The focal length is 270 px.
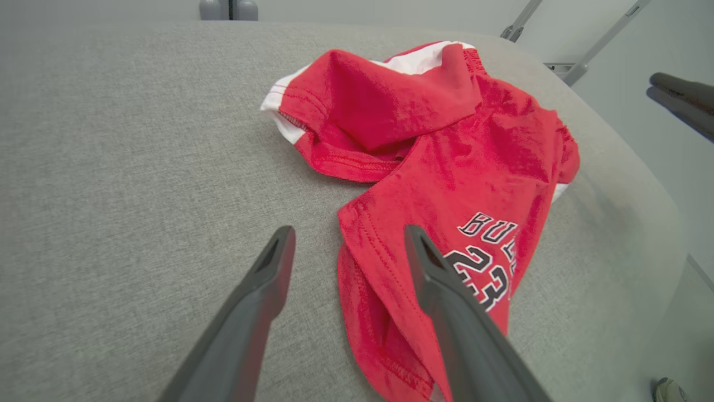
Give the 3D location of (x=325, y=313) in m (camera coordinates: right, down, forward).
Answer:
(-0.017, 0.063, 0.148)

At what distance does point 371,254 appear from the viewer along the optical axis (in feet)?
0.490

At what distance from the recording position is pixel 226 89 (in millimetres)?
211

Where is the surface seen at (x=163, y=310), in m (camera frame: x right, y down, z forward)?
(-0.090, 0.053, 0.126)

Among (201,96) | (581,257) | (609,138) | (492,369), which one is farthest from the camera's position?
(609,138)

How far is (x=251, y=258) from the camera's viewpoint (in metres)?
0.149

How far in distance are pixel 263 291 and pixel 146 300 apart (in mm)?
91

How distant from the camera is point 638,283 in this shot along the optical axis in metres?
0.262

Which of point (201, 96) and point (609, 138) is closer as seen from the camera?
point (201, 96)

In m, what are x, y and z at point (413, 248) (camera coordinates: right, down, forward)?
(0.019, 0.017, 0.090)

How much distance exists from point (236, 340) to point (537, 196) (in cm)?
22.0

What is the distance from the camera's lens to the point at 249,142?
188 millimetres

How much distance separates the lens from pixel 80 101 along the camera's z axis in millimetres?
170

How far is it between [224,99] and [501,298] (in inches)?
8.87

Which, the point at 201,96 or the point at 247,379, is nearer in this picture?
the point at 247,379

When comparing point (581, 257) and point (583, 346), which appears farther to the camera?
point (581, 257)

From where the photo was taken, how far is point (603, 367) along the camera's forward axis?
0.203 m

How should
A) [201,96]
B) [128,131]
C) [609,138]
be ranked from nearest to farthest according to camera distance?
1. [128,131]
2. [201,96]
3. [609,138]

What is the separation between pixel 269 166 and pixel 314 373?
12.3cm

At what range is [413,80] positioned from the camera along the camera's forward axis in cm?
18.2

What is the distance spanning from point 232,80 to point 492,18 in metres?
1.011

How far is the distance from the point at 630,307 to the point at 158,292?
0.372 meters

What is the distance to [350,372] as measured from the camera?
13.9cm
